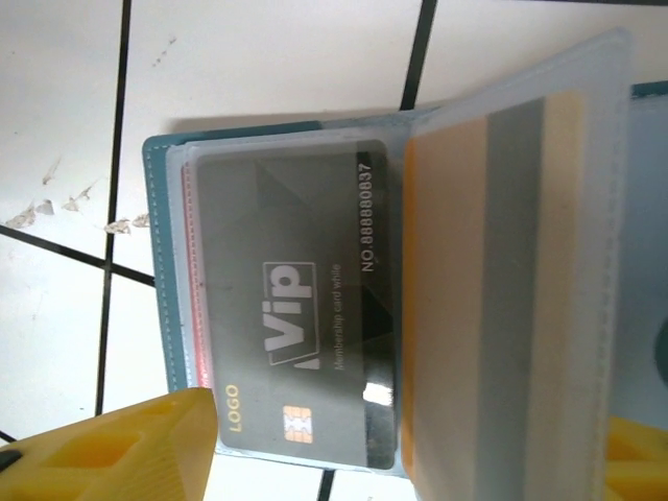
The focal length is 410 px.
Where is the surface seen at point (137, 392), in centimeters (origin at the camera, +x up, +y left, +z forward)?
(-5.4, 7.6, 15.9)

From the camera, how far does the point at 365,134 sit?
0.10 m

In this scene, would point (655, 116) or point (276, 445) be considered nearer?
point (655, 116)

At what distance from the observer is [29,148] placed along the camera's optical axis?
16.1cm

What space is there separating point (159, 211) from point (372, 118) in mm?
71

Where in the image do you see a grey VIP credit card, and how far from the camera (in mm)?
(297, 313), 114 mm

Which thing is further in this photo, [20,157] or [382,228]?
[20,157]

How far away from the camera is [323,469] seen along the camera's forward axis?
0.12m

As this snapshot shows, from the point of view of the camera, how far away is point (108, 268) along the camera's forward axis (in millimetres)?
155

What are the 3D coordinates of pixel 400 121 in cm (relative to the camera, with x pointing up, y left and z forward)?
(3.3, -1.6, 10.2)

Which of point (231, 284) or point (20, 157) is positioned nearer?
point (231, 284)

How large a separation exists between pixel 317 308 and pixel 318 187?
1.27 inches

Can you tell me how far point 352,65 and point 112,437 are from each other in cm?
10.3

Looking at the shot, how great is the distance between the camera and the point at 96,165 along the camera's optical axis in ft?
0.49

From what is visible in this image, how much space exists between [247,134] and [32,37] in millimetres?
106

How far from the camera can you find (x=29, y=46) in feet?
0.50

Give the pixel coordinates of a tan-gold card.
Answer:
(470, 292)

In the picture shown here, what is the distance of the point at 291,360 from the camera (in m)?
0.12

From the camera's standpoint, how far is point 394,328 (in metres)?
0.10
